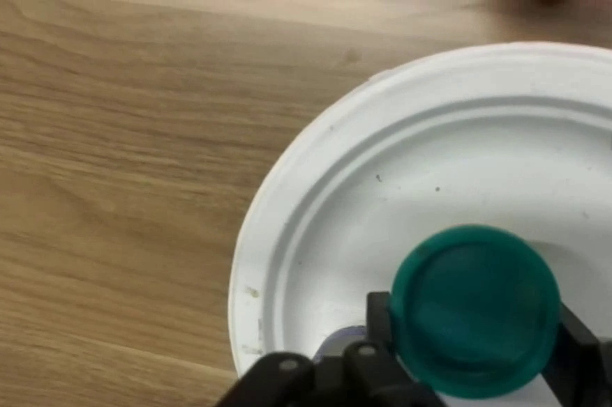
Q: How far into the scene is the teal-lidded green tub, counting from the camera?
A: 15.2 centimeters
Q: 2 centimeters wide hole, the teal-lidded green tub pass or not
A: Nope
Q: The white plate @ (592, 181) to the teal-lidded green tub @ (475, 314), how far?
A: 6.9 centimeters
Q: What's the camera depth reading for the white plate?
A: 17.9 centimeters
